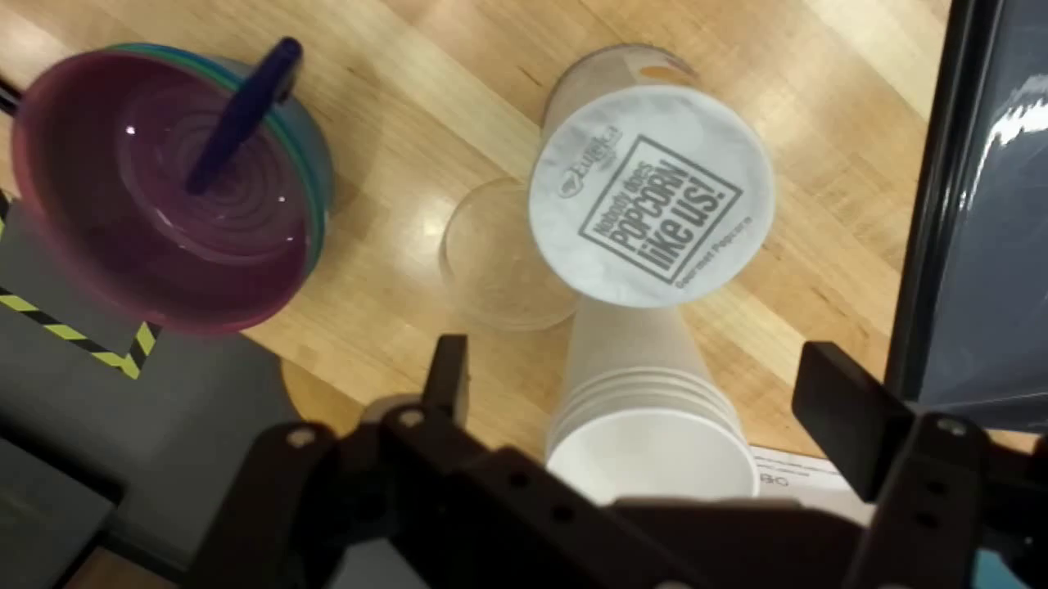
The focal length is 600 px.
How far off is the stacked cups from whoever took this picture?
Answer: 217 millimeters
Confirm or deny: the upright cylindrical can is wider than 30 millimeters.
Answer: Yes
What's the distance to the upright cylindrical can from the camera position?
Answer: 189 millimeters
Distance between the dark blue-purple handle at (246, 114) and the stacked cups at (652, 458) please
Answer: 182 millimeters
